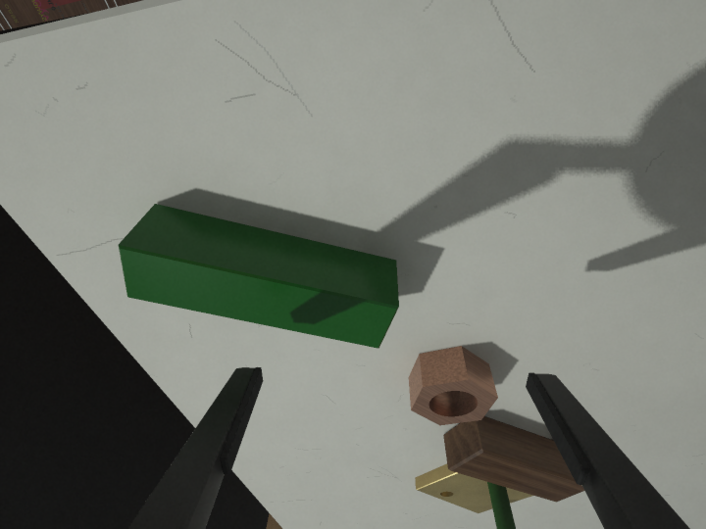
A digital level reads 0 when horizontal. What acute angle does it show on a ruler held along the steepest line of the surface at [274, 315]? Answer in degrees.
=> 0 deg
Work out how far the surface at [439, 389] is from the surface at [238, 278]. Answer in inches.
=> 4 in
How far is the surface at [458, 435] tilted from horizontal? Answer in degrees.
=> 90 deg
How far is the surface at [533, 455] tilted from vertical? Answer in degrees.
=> 0 deg
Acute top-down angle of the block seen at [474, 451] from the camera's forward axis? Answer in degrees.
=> 67 deg
